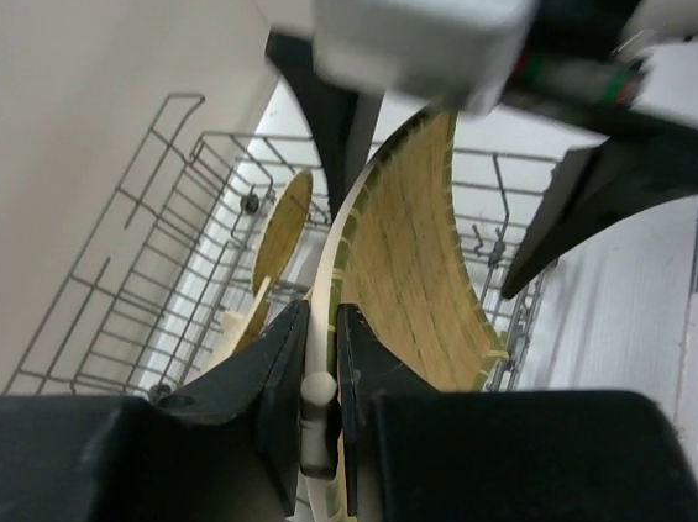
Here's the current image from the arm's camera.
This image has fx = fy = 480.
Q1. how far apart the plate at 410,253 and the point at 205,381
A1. Roughly 6.6 inches

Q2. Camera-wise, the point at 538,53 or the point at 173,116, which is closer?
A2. The point at 538,53

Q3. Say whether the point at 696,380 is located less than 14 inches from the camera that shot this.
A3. No

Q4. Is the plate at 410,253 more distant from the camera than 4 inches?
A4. Yes

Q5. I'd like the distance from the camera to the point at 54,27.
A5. Roughly 23.8 inches

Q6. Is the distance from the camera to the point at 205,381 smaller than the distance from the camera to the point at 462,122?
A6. Yes

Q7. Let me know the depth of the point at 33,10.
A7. Roughly 22.9 inches

